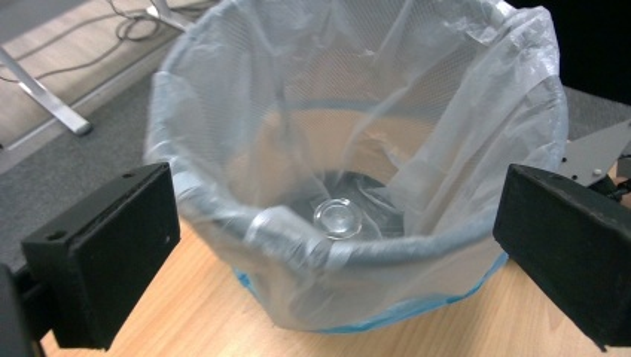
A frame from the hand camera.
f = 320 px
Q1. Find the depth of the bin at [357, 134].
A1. Depth: 374mm.

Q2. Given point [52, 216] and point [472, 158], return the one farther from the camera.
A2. Looks like point [52, 216].

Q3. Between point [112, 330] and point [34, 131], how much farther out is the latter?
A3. That's about 1313mm.

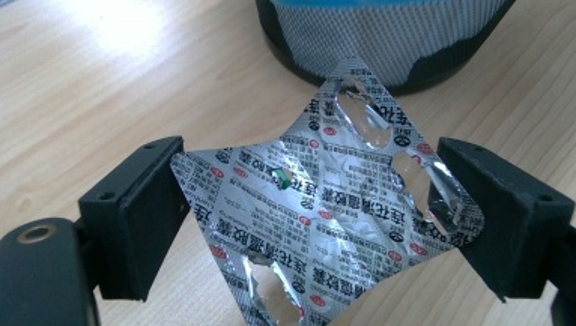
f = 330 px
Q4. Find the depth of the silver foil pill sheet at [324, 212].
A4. Depth: 88mm.

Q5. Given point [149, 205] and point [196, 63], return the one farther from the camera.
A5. Looks like point [196, 63].

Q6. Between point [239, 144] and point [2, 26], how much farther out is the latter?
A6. That's about 61mm.

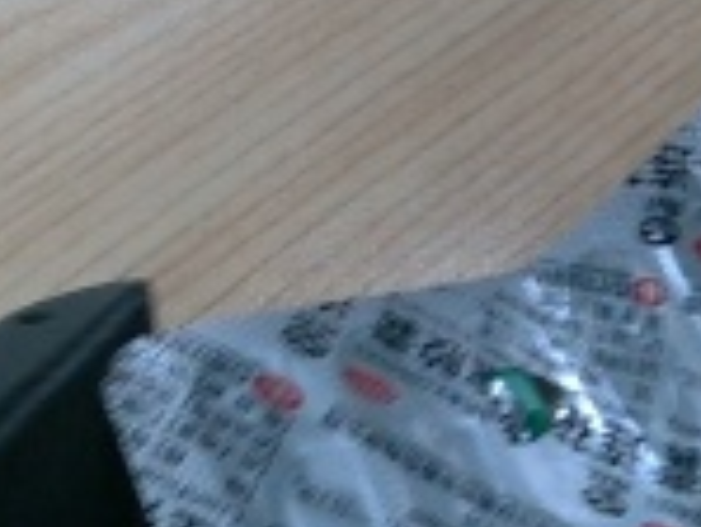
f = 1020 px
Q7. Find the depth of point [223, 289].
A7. Depth: 118mm.

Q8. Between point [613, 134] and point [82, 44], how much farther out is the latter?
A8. That's about 21mm.

